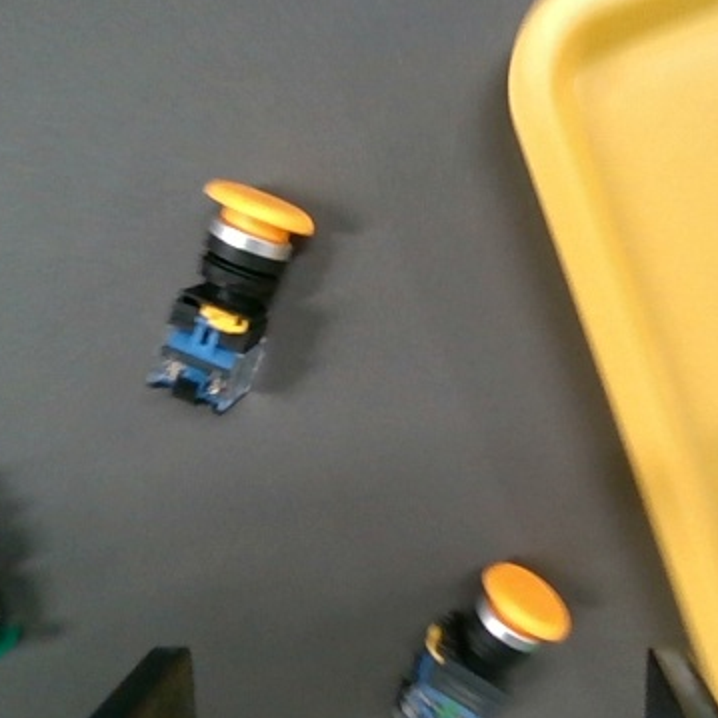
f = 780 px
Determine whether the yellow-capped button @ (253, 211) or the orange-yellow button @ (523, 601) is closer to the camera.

the yellow-capped button

